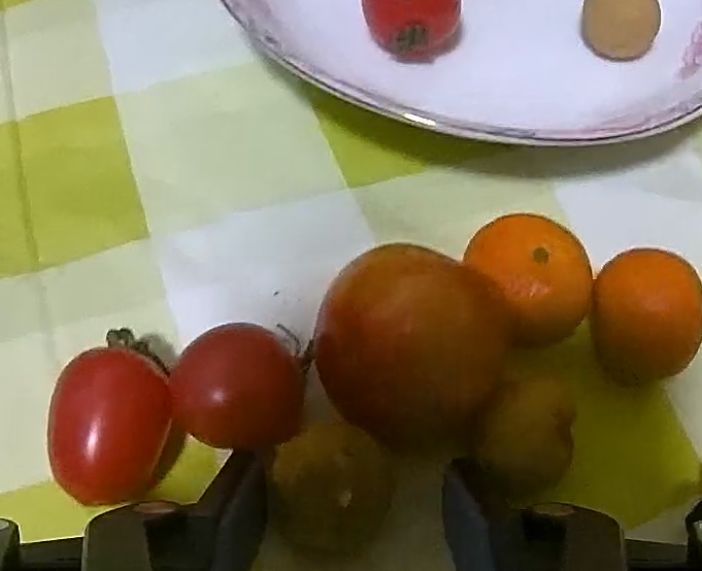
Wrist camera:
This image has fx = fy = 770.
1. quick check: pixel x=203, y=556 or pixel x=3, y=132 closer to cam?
I'd say pixel x=203, y=556.
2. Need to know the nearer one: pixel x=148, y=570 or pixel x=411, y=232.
pixel x=148, y=570
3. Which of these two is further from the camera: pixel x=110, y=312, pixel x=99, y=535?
Looks like pixel x=110, y=312.
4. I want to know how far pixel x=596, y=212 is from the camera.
0.215 m from the camera.
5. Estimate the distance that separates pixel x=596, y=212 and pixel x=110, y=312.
Just about 0.137 m.
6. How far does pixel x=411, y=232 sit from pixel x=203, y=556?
About 0.122 m apart.
